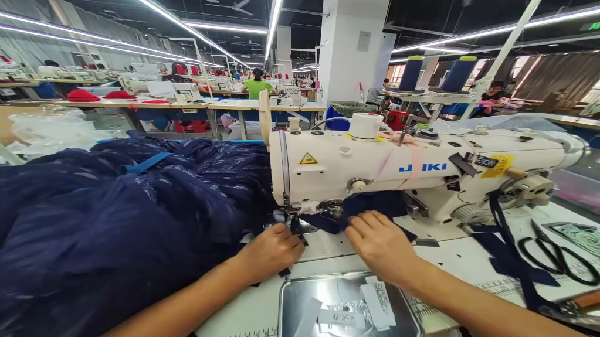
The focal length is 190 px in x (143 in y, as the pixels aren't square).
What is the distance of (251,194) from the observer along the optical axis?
14.30 inches

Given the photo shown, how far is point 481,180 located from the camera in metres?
0.260

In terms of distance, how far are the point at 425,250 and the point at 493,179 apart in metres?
0.193

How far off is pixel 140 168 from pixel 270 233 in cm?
26.5

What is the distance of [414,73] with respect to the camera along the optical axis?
447 millimetres

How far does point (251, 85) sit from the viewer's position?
8.592 feet

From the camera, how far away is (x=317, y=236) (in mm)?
353

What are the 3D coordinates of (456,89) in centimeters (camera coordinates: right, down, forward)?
(45.1, -30.1, 48.3)

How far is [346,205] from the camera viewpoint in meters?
0.399

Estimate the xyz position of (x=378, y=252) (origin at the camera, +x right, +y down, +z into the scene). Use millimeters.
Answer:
(94, 133, 222)

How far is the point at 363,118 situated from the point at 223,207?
0.247m

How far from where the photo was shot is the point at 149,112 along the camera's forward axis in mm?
1972

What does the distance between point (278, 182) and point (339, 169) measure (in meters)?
0.074

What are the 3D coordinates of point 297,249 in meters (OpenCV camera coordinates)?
(-0.002, 0.158, 0.284)

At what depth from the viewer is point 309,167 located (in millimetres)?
211

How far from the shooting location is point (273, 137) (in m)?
0.224
